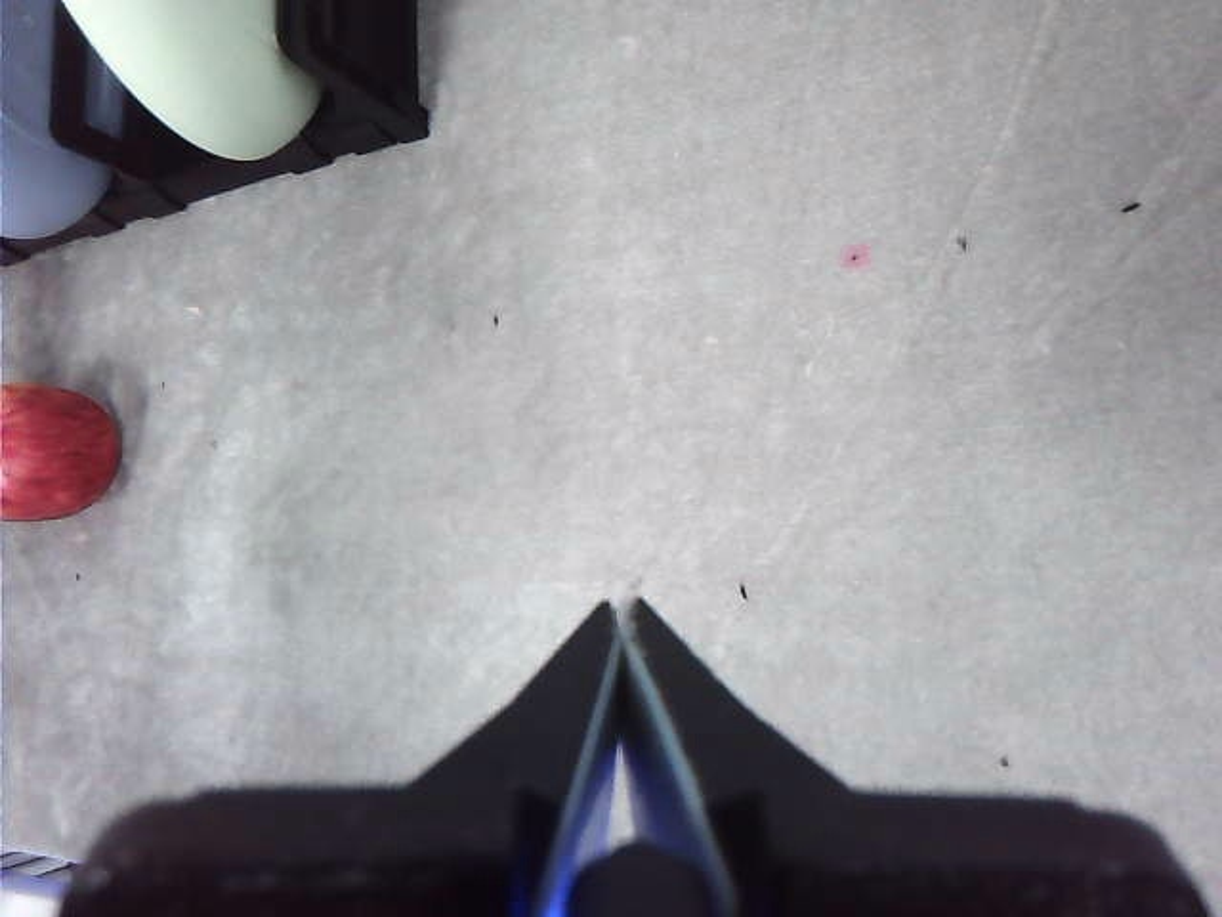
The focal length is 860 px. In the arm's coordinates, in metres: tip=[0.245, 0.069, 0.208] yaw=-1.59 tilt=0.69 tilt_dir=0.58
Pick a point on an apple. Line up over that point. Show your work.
Apple: at (58, 434)
Going straight down, the gripper lands at: (851, 624)
Gap right in the picture: about -0.388 m
Gap up in the picture: about 0.089 m
Picture right, in the arm's axes = (cos(yaw), sin(yaw)) = (cos(-1.59), sin(-1.59)) = (-0.019, -1.000)
Picture up, in the arm's axes = (-sin(yaw), cos(yaw)) = (1.000, -0.019)
Move = gap right * picture right + gap up * picture up = -0.388 * (-0.019, -1.000) + 0.089 * (1.000, -0.019) = (0.096, 0.386) m
Target = tip + move = (0.245, 0.069) + (0.096, 0.386) = (0.341, 0.455) m
Length of the move = sqrt(0.096^2 + 0.386^2) = 0.398 m
Lined up already (within 0.02 m)? 0.398 >= 0.02, so no
